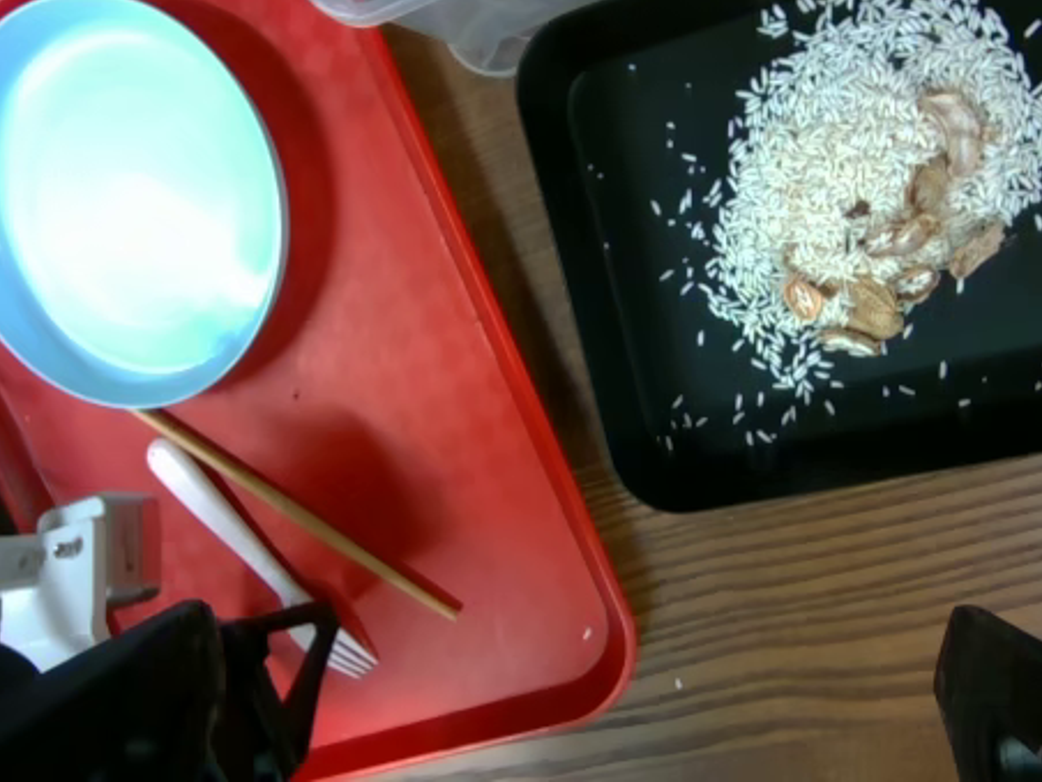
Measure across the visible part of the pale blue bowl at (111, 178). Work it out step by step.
Physical span ≈ 18.3 cm
Opposite edges: (16, 10), (205, 388)
Span in pixels = √((205 - 16)² + (388 - 10)²) = 423 px
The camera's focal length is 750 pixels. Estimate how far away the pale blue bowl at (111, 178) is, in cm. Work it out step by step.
Depth = focal length · physical span / span in pixels = 750 · 18.3 / 423 = 32.4 cm
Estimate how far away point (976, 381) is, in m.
0.28
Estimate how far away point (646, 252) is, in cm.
30.5
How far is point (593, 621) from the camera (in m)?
0.34
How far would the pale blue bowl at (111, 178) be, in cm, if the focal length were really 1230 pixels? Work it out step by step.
Depth = focal length · physical span / span in pixels = 1230 · 18.3 / 423 = 53.2 cm
